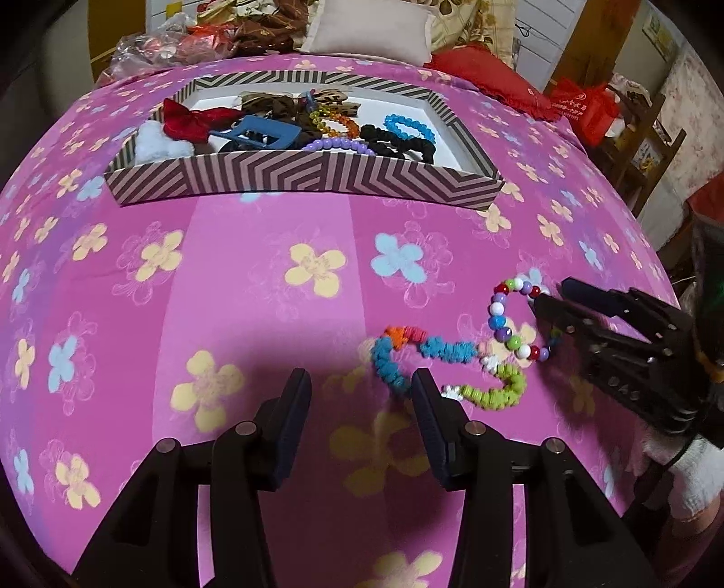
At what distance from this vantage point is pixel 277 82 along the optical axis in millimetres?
266

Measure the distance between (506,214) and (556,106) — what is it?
77.3 centimetres

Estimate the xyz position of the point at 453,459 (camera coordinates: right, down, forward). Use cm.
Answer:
(2.6, 4.4, 6.8)

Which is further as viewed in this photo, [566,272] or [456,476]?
[566,272]

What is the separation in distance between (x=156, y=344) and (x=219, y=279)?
54 millimetres

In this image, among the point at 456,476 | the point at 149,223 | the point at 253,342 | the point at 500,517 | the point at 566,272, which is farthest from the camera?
the point at 566,272

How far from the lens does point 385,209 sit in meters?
0.20

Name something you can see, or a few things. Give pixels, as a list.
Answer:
- white glove (692, 470)

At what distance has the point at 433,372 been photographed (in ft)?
0.47

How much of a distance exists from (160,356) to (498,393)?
0.19m

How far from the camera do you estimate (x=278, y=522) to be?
9.5 cm

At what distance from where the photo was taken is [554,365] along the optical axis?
0.16 m

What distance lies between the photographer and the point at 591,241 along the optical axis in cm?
25.9

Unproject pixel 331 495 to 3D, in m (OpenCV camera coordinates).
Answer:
(-0.014, 0.089, 0.106)

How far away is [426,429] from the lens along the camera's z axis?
0.09 m

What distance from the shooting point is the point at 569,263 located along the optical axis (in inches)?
8.72

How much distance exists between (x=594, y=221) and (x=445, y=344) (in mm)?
366

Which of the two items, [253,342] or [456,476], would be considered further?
[253,342]
